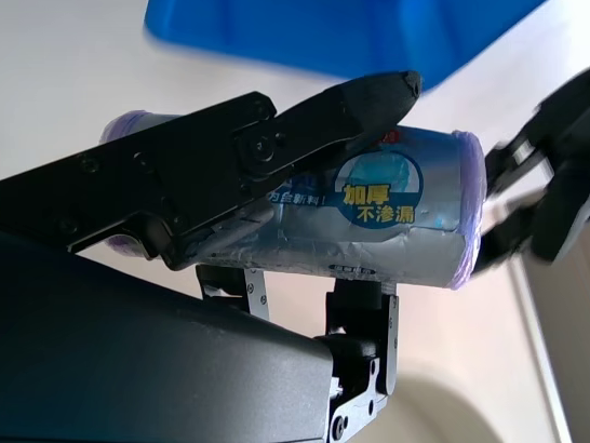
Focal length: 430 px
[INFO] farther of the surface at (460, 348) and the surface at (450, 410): the surface at (460, 348)
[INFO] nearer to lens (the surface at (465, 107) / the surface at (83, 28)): the surface at (83, 28)
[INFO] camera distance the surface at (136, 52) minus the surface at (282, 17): 6 centimetres
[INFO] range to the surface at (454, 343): 90 centimetres
